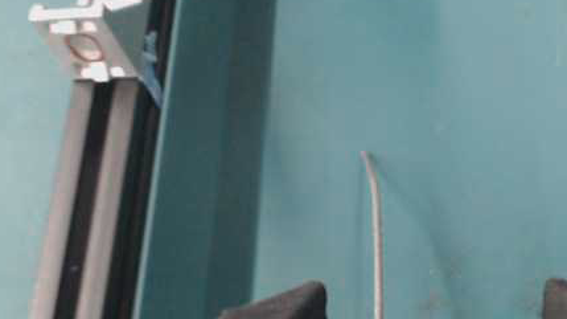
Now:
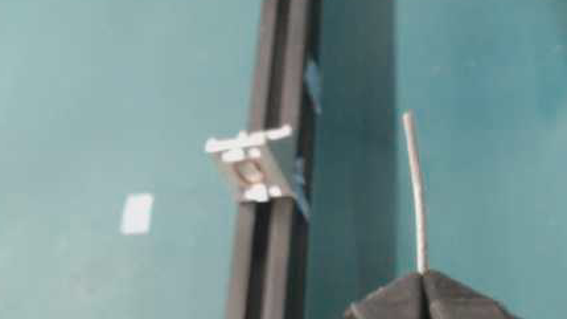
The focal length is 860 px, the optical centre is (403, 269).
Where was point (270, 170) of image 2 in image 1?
[109, 46]
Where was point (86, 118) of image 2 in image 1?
out of view
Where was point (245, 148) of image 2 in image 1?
[78, 20]
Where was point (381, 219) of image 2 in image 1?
[246, 107]
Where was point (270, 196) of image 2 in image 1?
[111, 76]
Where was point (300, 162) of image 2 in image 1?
[152, 35]
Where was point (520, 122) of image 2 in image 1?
[411, 10]
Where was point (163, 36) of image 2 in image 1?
out of view
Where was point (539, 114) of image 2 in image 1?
[433, 3]
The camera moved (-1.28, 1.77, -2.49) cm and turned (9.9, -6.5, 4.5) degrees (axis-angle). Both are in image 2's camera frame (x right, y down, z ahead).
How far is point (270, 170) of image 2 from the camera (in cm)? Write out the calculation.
In image 1: (109, 46)
Lens distortion: small
Without the rotation = (109, 46) rotated by (-9.9, 6.5, -4.5) degrees = (211, 222)
Shift in x = 211 − 270 = -59 px
Pixels from centre = 211 − 403 = -192 px
Depth = (focal length × move right − pixels from centre × move ahead) / shift = (860 × (-1.28) − (-192) × (-2.49)) / (-59) = (-1100.8 − 478.08) / (-59) = -1578.88 / (-59) = 26.8 cm
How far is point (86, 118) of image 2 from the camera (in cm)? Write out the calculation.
In image 1: out of view, so can't triangulate
Estimated depth ≈ 37.6 cm
